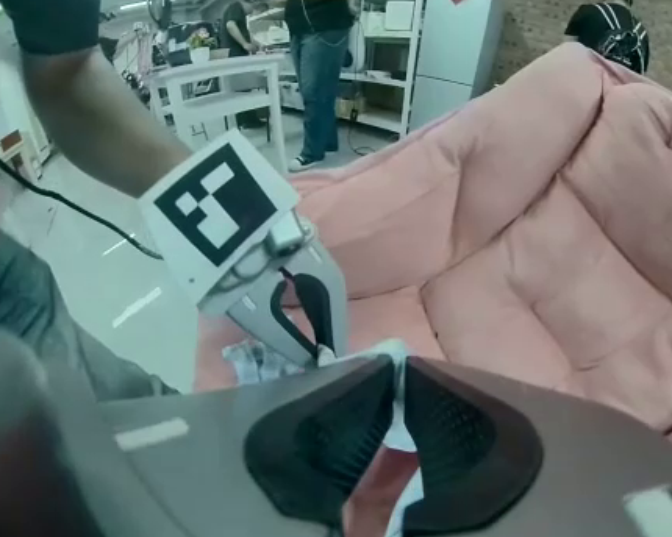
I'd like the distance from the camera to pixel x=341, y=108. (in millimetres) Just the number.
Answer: 2222
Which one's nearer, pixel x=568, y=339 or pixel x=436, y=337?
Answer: pixel x=568, y=339
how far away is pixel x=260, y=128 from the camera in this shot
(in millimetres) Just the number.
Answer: 2400
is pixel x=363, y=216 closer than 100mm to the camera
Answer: No
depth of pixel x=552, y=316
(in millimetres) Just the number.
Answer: 226
